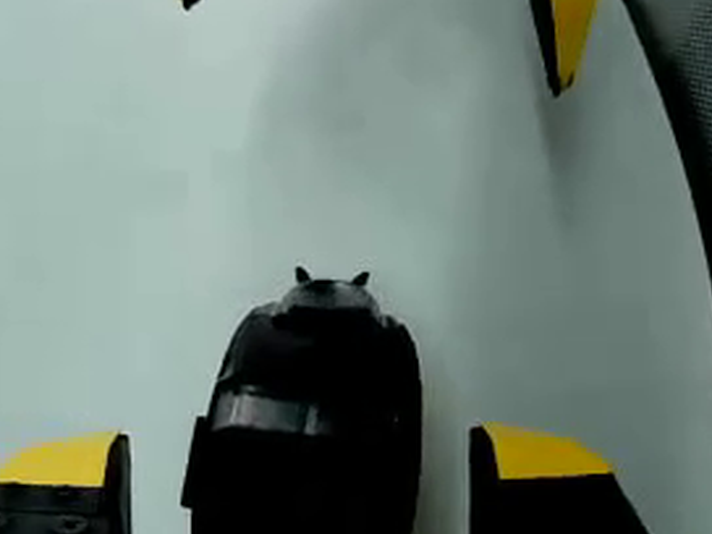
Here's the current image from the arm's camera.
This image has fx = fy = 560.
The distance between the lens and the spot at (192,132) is twenty-three centimetres.
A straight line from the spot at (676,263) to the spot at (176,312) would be twenty centimetres long.
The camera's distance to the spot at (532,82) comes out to twenty-five centimetres.
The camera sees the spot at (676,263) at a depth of twenty-one centimetres.
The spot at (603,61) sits twenty-six centimetres from the camera.
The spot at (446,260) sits twenty-one centimetres from the camera.
